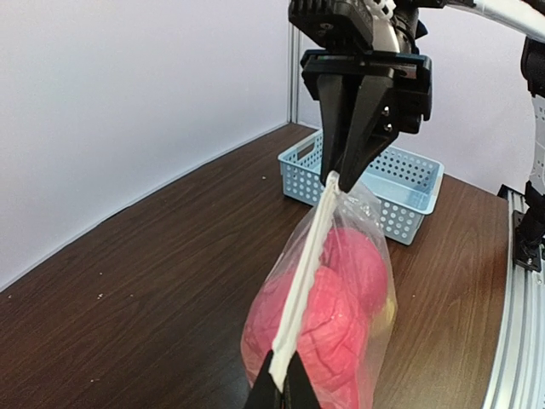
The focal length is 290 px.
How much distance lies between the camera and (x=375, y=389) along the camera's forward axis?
278mm

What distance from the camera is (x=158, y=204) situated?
558mm

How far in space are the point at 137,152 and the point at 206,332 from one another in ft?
1.353

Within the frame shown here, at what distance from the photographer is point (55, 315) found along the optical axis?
1.095 feet

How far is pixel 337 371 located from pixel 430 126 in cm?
75.5

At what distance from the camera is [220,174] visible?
649 millimetres

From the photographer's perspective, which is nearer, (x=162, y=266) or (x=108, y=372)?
(x=108, y=372)

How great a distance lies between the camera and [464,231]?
491mm

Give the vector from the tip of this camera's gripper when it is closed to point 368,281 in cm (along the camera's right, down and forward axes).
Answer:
(5.1, -1.3, 6.6)

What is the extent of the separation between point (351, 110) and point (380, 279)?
11.9 cm

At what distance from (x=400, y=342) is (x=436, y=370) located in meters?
0.063

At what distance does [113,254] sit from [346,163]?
0.440 metres

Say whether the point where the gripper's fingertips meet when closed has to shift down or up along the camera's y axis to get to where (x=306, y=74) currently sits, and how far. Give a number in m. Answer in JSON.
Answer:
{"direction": "up", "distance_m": 0.154}

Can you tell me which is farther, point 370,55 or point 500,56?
point 500,56

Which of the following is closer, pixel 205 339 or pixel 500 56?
pixel 205 339

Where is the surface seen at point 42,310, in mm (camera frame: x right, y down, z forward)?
(-386, 158, 336)

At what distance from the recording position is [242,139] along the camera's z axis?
808 millimetres

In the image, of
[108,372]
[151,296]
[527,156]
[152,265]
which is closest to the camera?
[108,372]

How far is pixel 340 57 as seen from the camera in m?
0.182

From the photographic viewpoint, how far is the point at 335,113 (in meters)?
0.183

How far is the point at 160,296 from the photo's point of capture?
1.250 feet

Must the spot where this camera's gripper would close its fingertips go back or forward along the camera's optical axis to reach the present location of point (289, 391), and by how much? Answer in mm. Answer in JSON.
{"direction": "back", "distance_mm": 27}

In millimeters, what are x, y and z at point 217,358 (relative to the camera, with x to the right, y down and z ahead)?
(-76, 177, 313)

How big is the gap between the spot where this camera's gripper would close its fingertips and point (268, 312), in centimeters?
2.8

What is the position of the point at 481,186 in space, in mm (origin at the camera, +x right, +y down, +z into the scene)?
(569, -75, 669)

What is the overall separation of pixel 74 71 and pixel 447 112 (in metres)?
0.844

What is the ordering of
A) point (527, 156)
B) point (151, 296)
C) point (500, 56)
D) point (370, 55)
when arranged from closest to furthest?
point (370, 55) < point (151, 296) < point (500, 56) < point (527, 156)
